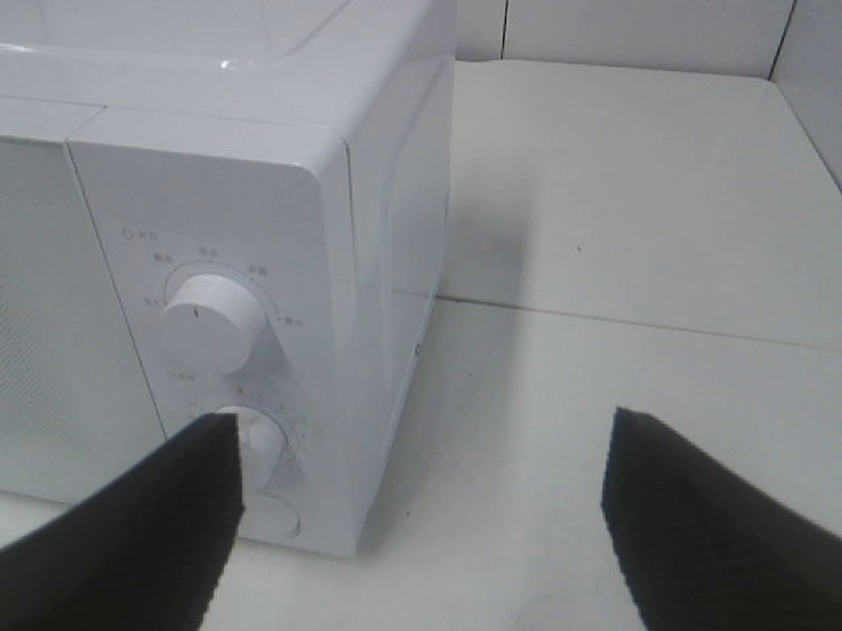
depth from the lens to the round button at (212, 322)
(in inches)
approx. 9.8 in

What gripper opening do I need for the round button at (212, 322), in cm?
approx. 3.5 cm

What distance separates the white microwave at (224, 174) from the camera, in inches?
approx. 9.0 in

